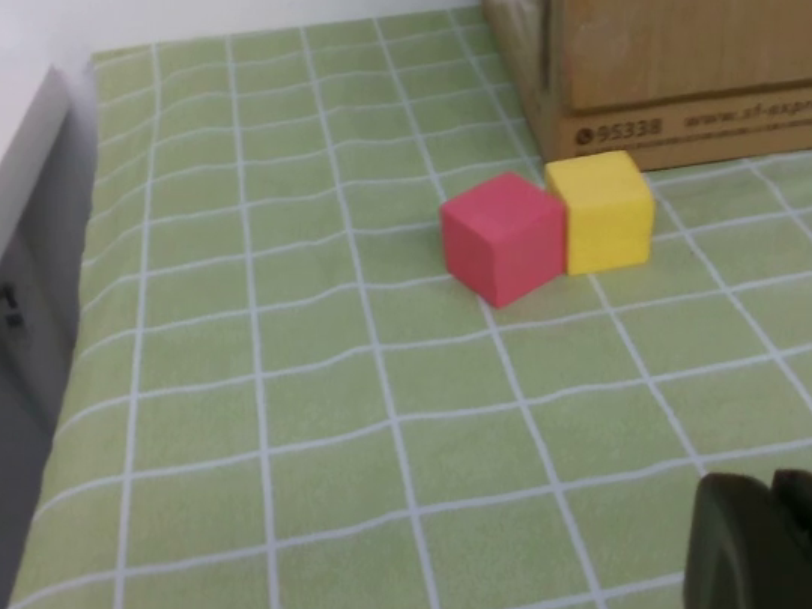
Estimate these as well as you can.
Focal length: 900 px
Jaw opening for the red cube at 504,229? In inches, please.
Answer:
2.4
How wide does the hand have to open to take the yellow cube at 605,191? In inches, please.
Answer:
1.5
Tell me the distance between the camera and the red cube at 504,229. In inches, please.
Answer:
15.2
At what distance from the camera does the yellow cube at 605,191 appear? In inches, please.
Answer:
15.7
